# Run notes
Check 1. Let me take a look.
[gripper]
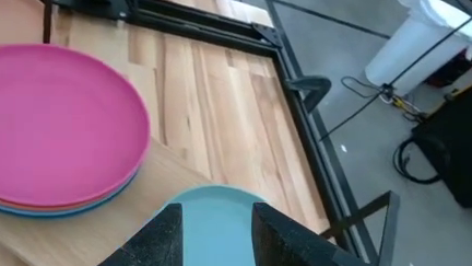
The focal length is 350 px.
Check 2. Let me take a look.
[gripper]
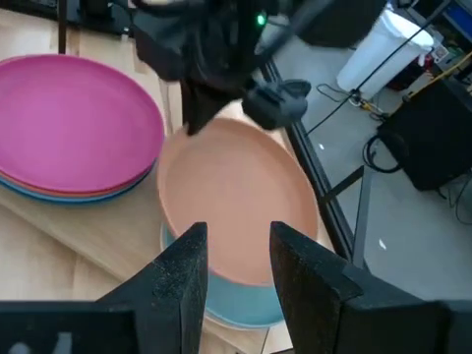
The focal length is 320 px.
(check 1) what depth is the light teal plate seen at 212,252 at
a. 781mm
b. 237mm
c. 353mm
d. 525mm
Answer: c. 353mm
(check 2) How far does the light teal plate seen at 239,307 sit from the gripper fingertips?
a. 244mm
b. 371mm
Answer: a. 244mm
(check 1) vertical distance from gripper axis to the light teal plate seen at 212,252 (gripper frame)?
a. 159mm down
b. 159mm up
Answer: a. 159mm down
